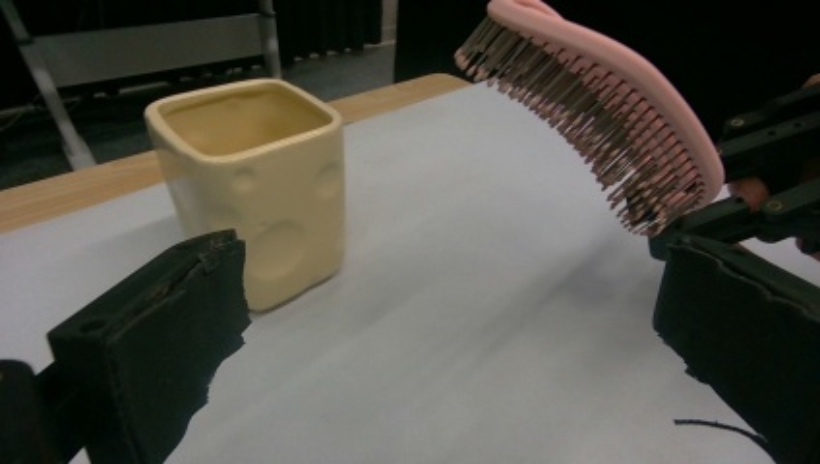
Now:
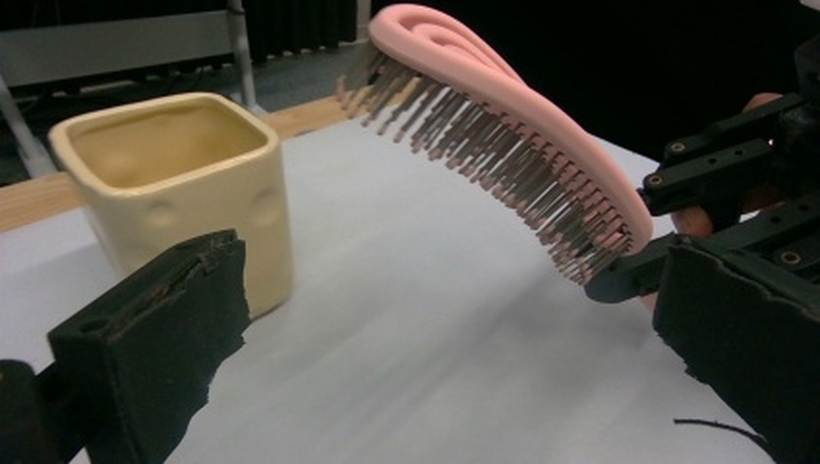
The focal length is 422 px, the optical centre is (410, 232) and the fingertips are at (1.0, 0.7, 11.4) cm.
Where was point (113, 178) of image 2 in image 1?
[204, 148]
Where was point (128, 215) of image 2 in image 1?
[217, 181]
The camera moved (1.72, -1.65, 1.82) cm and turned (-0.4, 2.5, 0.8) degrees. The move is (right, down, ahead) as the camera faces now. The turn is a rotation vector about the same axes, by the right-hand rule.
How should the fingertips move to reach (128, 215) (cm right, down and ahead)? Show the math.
Same point in image 1: (217, 181)
Lens distortion: small
Corrected for the turn = (217, 181) rotated by (0.4, -2.5, -0.8) degrees = (193, 180)
Parallax in x = 193 − 128 = 65 px
Pixels from centre = 193 − 410 = -217 px
Depth = (focal length × move right − pixels from centre × move ahead) ÷ parallax = (422 × 1.72 − (-217) × 1.82) ÷ 65 = (725.84 − (-394.94)) ÷ 65 = 1120.78 ÷ 65 = 17.2 cm
Right of the camera = (x − centre x) × depth ÷ focal length = (128 − 410) × 17.2 ÷ 422 = -11.5 cm
Down from the camera = (y − centre y) × depth ÷ focal length = (215 − 232) × 17.2 ÷ 422 = -0.7 cm
Offset = (right, down, depth) − fingertips = (-11.5, -0.7, 17.2) − (1.0, 0.7, 11.4) = (-12.5, -1.4, 5.8) cm
Is that point where the fingertips would close? no
